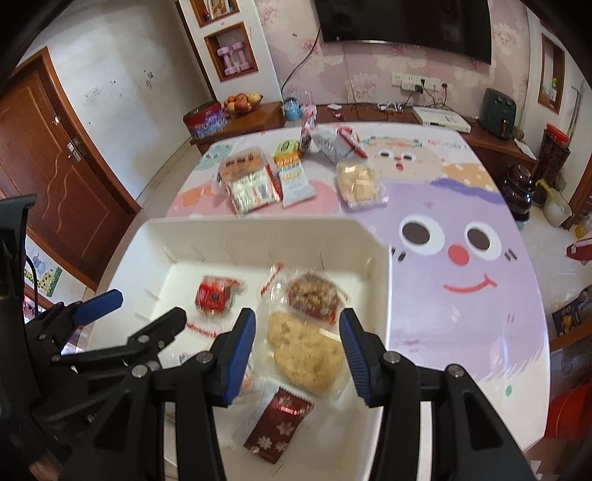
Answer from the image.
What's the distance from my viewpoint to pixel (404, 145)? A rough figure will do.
39 cm.
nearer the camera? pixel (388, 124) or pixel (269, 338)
Pixel (269, 338).
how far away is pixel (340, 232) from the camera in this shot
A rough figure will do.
21 cm.
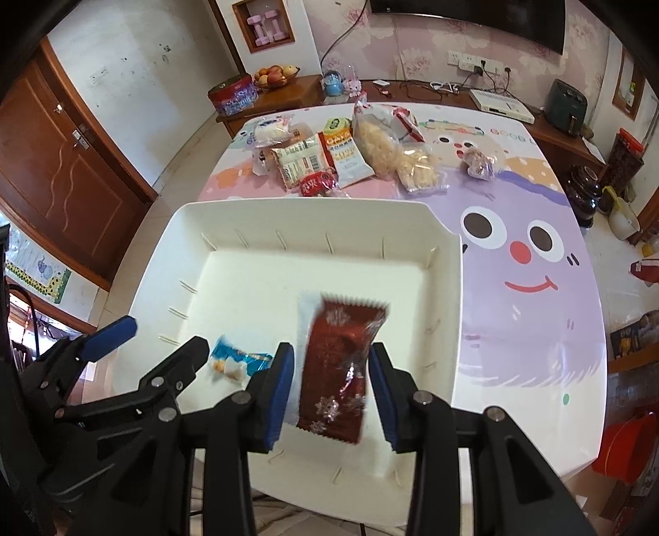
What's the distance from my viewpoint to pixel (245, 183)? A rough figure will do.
39 cm.
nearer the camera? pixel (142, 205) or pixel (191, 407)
Pixel (191, 407).
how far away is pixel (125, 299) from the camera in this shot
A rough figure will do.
129 cm.
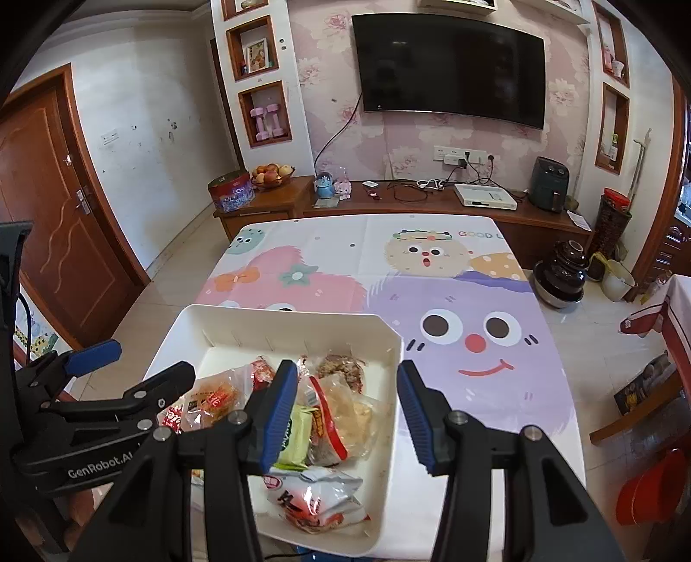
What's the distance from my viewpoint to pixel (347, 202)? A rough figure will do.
138 cm.
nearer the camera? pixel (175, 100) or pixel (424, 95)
Pixel (424, 95).
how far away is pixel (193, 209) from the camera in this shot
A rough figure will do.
230 cm.
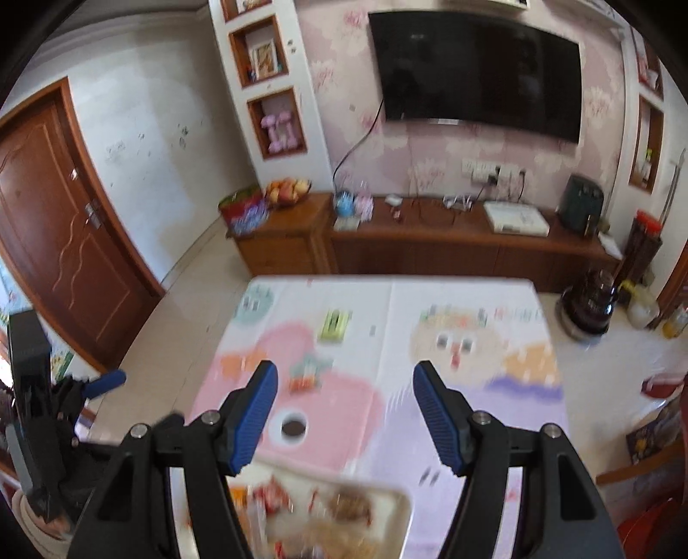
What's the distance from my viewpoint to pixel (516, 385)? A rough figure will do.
35 cm.
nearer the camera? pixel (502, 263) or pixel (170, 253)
Pixel (502, 263).
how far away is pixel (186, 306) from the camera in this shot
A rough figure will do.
169 cm.
